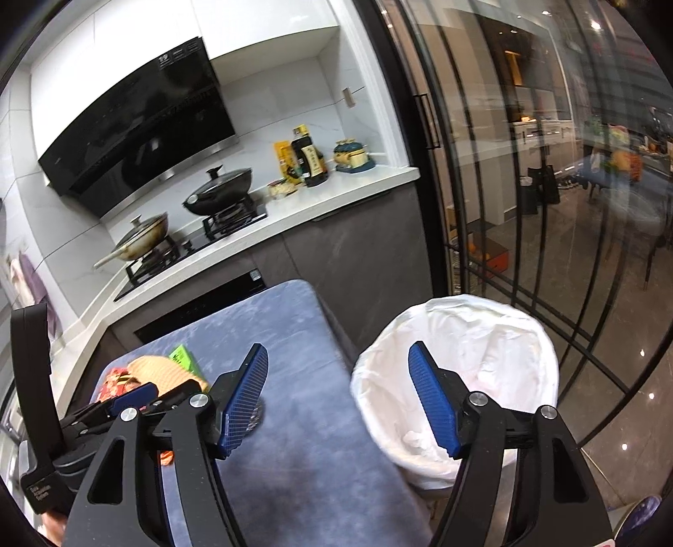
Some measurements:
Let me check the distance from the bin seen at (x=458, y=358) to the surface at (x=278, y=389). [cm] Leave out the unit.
28.9
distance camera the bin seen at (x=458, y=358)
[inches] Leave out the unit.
15.4
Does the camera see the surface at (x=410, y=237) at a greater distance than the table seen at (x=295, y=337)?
yes
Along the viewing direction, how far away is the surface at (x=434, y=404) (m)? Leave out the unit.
0.087
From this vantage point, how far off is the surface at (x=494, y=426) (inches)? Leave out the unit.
2.5
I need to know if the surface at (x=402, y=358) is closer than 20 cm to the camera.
no
